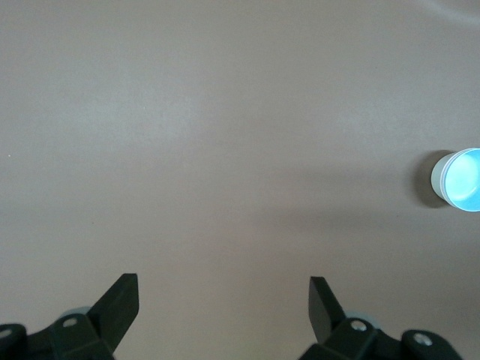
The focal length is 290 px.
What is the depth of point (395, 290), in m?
0.609
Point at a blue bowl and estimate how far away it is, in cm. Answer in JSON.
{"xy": [462, 180], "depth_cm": 55.9}
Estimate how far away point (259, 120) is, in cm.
56.8
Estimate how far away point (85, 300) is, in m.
0.608
